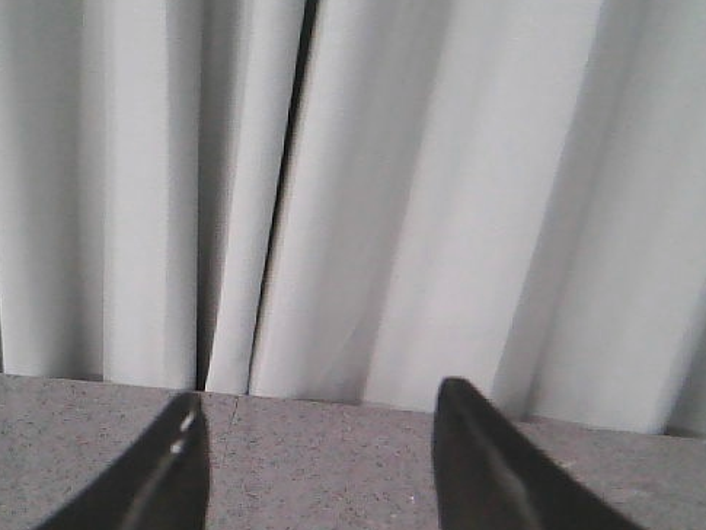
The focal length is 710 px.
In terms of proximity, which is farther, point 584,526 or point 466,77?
point 466,77

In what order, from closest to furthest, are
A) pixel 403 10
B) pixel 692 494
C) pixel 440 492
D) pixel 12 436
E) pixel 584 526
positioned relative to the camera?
1. pixel 584 526
2. pixel 440 492
3. pixel 403 10
4. pixel 12 436
5. pixel 692 494

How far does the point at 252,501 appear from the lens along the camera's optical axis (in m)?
0.586

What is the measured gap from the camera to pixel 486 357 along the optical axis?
694 mm

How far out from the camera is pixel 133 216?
0.616 metres

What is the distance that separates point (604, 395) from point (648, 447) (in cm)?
6.0

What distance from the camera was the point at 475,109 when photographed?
1.962ft

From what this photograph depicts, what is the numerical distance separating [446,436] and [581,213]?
1.910ft

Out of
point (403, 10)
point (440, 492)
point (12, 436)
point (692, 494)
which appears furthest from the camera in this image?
point (692, 494)

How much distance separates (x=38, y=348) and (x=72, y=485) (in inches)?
6.51

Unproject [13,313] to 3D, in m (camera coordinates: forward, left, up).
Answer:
(0.660, 0.317, -0.046)

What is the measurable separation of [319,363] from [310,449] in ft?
0.296

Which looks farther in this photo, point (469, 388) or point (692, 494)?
point (692, 494)

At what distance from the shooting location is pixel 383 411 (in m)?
0.706

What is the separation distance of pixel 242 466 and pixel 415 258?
0.795 feet

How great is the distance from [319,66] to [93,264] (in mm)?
290

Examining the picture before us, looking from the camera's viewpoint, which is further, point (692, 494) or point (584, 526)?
point (692, 494)

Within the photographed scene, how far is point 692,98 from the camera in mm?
597

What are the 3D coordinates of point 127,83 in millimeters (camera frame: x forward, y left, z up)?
(563, 181, 145)

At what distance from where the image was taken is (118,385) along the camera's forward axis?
69.1cm

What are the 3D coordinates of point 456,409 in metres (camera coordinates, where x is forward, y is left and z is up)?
(0.102, -0.014, -0.020)

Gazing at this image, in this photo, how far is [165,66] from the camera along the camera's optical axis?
0.543m

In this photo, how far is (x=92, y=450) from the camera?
61.2 cm
